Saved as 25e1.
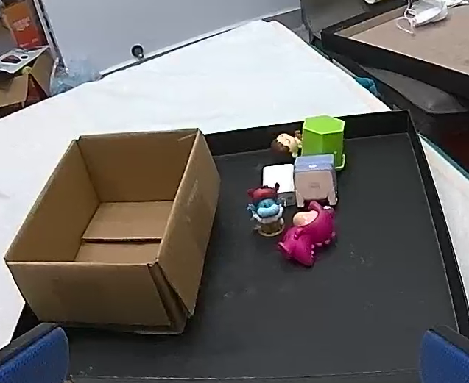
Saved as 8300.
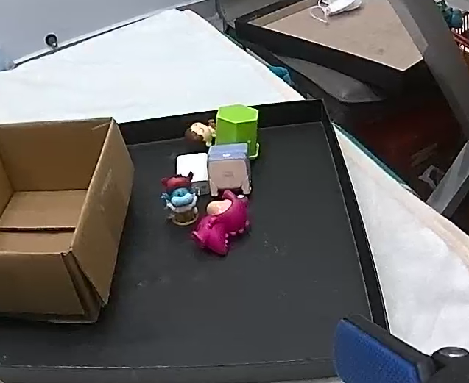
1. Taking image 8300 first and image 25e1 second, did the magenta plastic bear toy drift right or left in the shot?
Right
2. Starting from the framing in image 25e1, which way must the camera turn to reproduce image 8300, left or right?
Right
